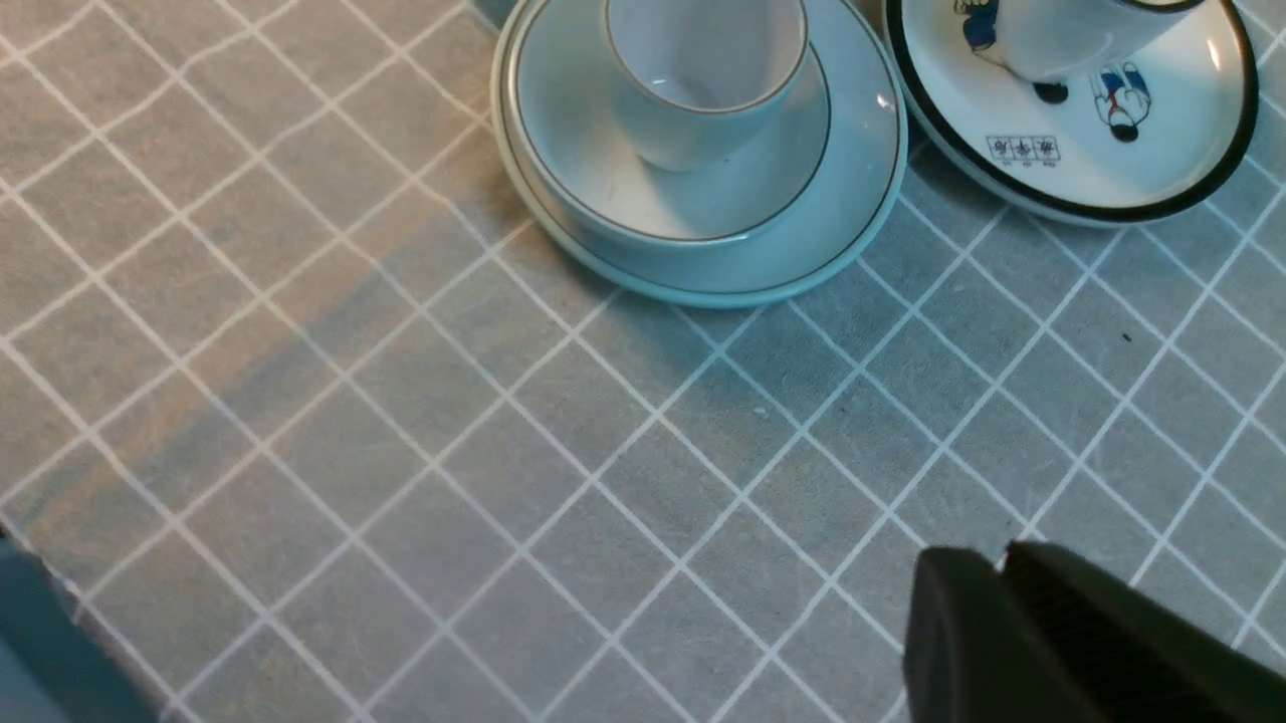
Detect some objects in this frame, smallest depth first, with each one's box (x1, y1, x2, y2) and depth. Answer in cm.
- white cup: [603, 0, 808, 172], 35.4 cm
- light blue plate: [491, 0, 907, 308], 40.2 cm
- white plate with black rim: [884, 0, 1258, 226], 45.1 cm

